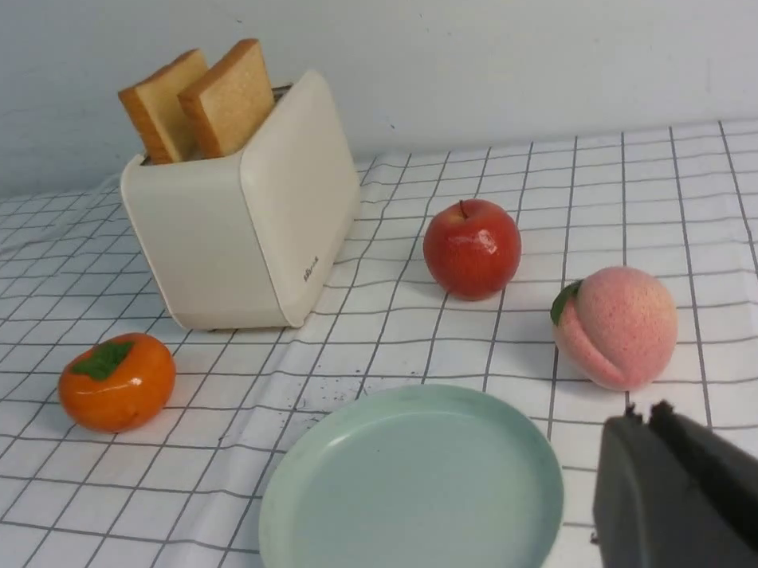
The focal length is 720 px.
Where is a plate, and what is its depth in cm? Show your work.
Position in the image: (416, 483)
Edges: (272, 476), (560, 476)
Span in the image = 560 - 272 = 288 px
Real span ≈ 18.2 cm
Depth = focal length × real span / span in the image = 720 × 18.2 / 288 = 45.5 cm
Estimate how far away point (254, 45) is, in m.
0.607
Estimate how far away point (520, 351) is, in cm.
54.1
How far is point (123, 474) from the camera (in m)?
0.536
